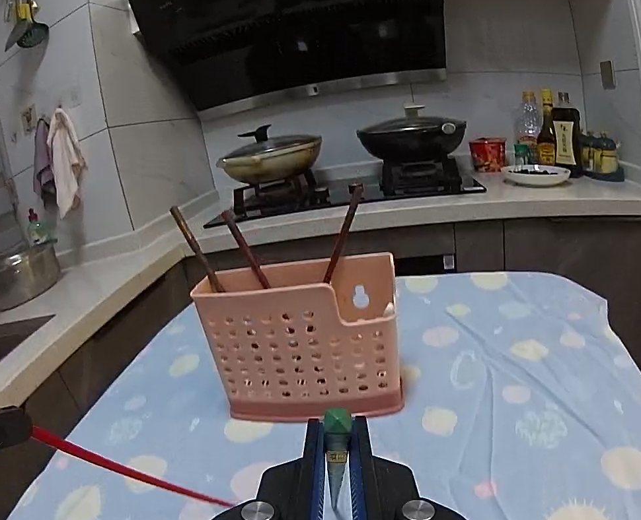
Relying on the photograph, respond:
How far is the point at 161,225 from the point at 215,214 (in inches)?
8.03

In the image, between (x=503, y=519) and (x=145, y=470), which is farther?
(x=145, y=470)

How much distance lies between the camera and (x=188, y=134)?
1399 millimetres

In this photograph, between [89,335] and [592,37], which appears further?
[592,37]

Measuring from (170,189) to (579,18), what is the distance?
1547 mm

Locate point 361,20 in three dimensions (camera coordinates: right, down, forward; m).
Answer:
(0.118, -0.774, 1.141)

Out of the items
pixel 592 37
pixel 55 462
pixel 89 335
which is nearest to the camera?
pixel 55 462

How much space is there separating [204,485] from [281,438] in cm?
8.8

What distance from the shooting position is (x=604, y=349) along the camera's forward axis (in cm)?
39.3

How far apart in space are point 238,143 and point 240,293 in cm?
127.5

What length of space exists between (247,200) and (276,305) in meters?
0.93

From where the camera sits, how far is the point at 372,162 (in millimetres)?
1447

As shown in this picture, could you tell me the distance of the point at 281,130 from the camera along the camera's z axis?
1.47 meters

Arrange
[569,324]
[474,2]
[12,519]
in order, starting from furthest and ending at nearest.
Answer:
[474,2] → [569,324] → [12,519]

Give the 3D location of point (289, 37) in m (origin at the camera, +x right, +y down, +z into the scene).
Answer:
(-0.105, -0.738, 1.201)

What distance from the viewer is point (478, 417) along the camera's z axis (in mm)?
342

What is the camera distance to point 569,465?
26.1 centimetres

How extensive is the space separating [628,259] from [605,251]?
8.0cm

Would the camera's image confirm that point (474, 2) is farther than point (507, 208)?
Yes

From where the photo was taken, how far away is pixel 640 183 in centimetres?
92.2

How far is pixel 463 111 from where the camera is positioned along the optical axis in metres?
1.34

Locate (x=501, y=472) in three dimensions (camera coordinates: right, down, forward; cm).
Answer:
(14.8, 16.7, 27.5)

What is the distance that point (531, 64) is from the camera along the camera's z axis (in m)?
1.23
